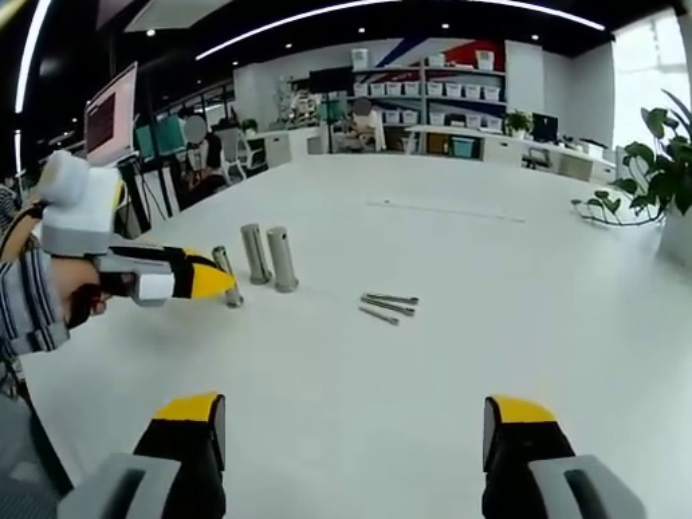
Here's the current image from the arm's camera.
Comparing how far pixel (370, 51) and pixel (220, 232) are from the camera, the farther is pixel (370, 51).
From where the picture was taken, pixel (467, 207) is about 48.4 cm away.
As for pixel (164, 94) and pixel (102, 337), the farther away is pixel (164, 94).
